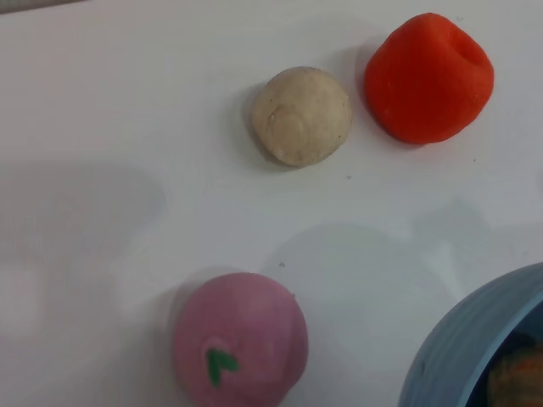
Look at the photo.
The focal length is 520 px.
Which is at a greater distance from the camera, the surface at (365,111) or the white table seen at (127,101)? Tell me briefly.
The surface at (365,111) is more distant.
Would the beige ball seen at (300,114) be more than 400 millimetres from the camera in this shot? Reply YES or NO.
NO
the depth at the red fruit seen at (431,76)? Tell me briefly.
The depth is 319 millimetres.
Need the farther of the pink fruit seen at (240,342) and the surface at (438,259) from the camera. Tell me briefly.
My answer is the surface at (438,259).
